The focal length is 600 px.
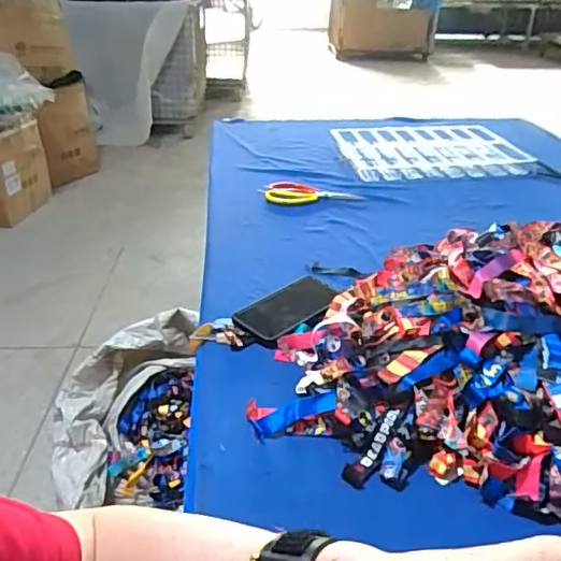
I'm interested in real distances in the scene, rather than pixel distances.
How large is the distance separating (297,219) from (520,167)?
0.629 metres

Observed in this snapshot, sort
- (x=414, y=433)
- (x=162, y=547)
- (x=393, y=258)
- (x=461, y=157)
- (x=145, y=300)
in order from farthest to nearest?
(x=145, y=300)
(x=461, y=157)
(x=393, y=258)
(x=414, y=433)
(x=162, y=547)

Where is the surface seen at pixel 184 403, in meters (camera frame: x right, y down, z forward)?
(-0.207, 0.265, 1.287)

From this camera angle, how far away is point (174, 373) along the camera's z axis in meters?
1.366

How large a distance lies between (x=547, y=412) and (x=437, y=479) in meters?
0.130

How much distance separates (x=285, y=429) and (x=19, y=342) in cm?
177.5

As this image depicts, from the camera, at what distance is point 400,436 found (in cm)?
60.0

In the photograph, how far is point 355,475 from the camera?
587mm

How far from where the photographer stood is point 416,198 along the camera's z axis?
130.2 centimetres

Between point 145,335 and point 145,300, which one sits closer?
point 145,335

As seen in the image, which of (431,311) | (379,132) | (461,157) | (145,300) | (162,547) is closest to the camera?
(162,547)

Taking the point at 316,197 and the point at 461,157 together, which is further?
the point at 461,157

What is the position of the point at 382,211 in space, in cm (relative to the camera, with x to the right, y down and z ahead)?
(21.1, -14.4, 124.3)

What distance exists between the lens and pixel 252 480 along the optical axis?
59.5 centimetres

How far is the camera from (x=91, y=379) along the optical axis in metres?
1.335

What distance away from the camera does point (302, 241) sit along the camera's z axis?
108.5cm

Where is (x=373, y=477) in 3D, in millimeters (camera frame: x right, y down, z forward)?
(91, 193, 585)

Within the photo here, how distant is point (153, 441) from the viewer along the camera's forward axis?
121.2 cm

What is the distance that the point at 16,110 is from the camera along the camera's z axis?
2.556 meters

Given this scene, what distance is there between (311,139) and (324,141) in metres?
0.053

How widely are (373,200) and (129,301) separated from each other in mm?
1392

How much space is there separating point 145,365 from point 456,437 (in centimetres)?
88.8

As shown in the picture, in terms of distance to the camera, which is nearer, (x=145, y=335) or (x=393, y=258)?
(x=393, y=258)
